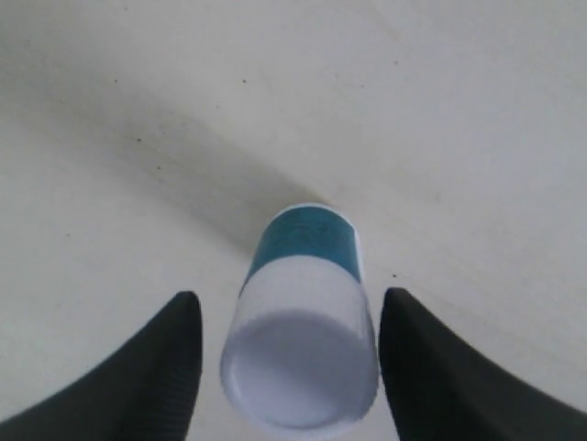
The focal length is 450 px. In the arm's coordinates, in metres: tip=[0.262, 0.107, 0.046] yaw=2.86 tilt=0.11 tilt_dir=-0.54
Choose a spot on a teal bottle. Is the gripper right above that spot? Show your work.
Teal bottle: at (305, 276)
Spot straight below the gripper: (290, 321)
Offset right in the image ≈ 0.004 m
Offset up in the image ≈ 0.017 m
Image right, in the arm's axes = (cos(yaw), sin(yaw)) = (cos(2.86), sin(2.86)) = (-0.961, 0.278)
Image up, in the arm's axes = (-sin(yaw), cos(yaw)) = (-0.278, -0.961)
Move = offset right × image right + offset up × image up = 0.004 × (-0.961, 0.278) + 0.017 × (-0.278, -0.961) = (-0.009, -0.015) m
Goal = tip + move = (0.262, 0.107) + (-0.009, -0.015) = (0.253, 0.092) m
Distance to move = √((-0.009)² + (-0.015)²) = 0.017 m
Lined up (within 0.02 m)? 0.017 < 0.02, so yes
